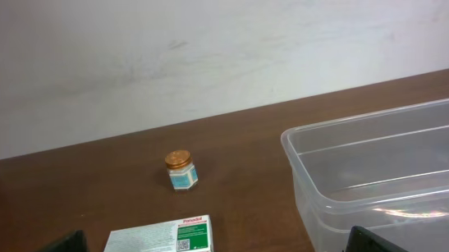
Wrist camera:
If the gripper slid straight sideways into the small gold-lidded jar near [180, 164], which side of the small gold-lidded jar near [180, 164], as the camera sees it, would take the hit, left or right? right
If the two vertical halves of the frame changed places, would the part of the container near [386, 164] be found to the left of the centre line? yes
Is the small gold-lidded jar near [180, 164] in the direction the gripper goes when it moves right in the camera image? no
